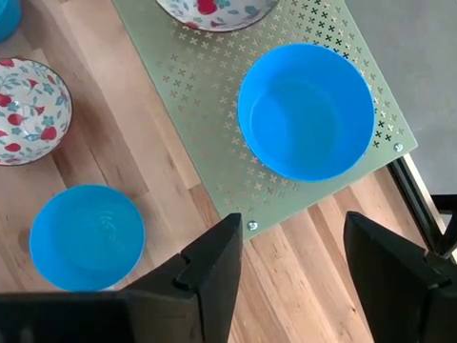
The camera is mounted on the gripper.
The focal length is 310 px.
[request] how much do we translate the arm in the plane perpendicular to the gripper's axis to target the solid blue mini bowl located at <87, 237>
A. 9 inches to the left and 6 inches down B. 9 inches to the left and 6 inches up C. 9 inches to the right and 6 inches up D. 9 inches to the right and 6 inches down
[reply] A
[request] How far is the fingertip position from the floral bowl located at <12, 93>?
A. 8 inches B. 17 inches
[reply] B
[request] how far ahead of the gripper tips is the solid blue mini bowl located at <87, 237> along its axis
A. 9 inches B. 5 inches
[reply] A
